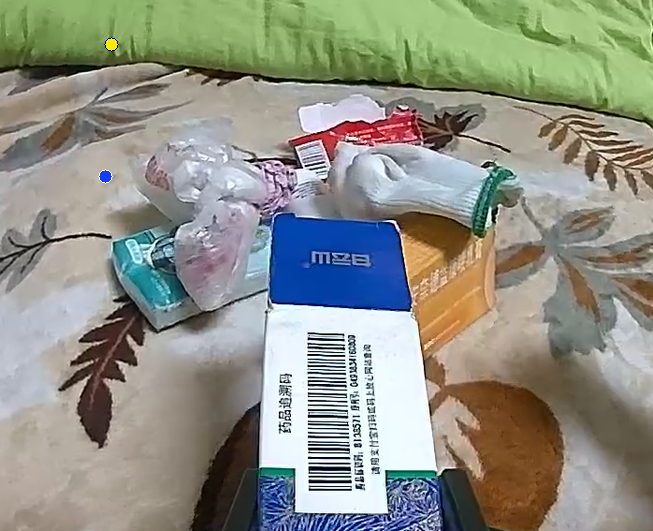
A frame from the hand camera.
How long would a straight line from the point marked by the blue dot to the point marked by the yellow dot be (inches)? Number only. 9.4
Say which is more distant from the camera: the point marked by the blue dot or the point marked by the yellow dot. point marked by the yellow dot
